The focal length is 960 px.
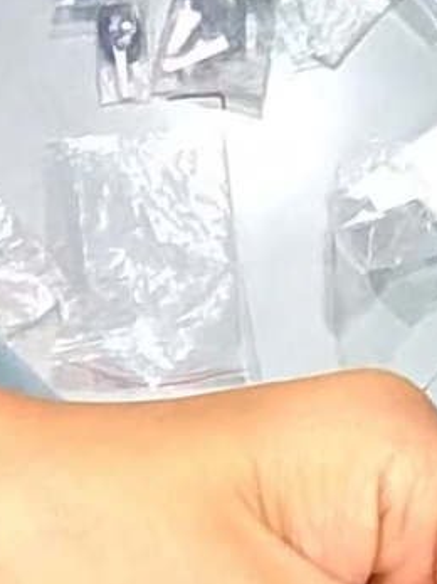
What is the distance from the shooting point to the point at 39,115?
0.818 metres

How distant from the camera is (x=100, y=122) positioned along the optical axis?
31.77 inches

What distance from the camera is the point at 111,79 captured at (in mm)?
821

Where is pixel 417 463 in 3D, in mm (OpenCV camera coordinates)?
(27, 23, 127)

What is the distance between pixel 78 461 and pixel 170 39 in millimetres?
730

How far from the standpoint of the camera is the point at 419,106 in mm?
791

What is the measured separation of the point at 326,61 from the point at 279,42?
4.2cm

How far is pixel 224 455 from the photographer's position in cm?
13.0

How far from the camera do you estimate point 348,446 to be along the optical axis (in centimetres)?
12.9

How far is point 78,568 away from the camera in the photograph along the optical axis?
0.415 feet

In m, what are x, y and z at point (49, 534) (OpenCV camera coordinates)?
(-0.023, 0.033, 0.130)

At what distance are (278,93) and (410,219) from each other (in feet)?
0.567

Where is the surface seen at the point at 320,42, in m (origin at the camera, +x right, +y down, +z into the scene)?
(0.086, -0.208, 0.830)

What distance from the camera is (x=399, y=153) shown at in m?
0.760

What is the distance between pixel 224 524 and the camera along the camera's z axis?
125mm
